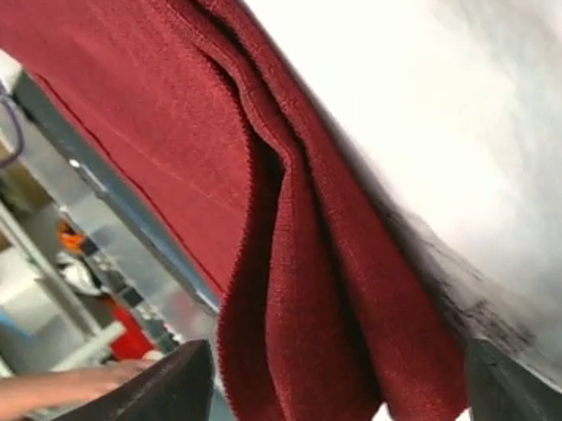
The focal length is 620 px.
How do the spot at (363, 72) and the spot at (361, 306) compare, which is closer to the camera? the spot at (363, 72)
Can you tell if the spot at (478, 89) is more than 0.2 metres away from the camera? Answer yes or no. no
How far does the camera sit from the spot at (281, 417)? roughly 0.167 metres
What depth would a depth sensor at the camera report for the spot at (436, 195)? roughly 0.133 metres
